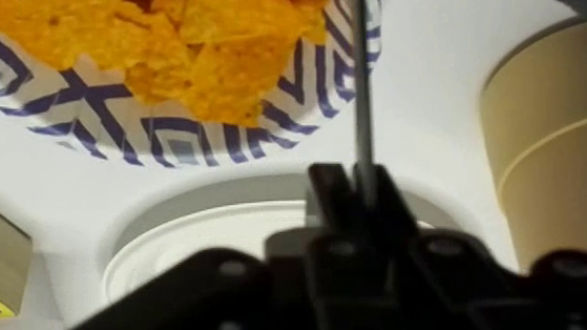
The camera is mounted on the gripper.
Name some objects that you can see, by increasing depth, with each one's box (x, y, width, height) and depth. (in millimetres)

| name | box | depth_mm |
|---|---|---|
| orange tortilla chip | [182, 37, 114, 90] | 289 |
| orange tortilla chip | [125, 14, 67, 91] | 297 |

